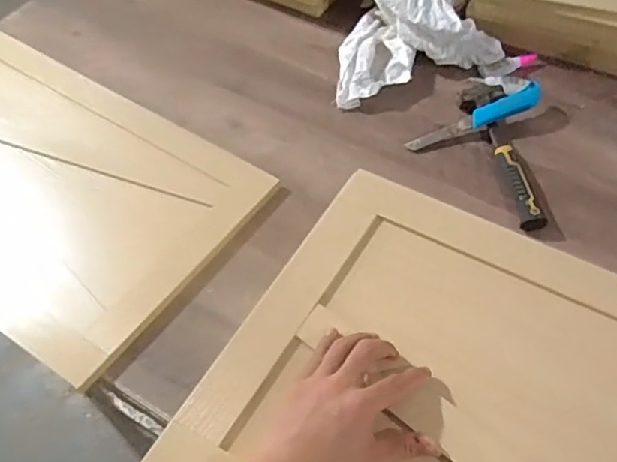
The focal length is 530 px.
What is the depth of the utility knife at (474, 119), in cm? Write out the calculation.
Edges: (410, 151), (542, 90)
True size across the view ≈ 22.9 cm
Size in pixels = √((542 − 410)² + (151 − 90)²) = 145 px
Depth = focal length × true size ÷ size in pixels = 530 × 22.9 ÷ 145 = 83.7 cm
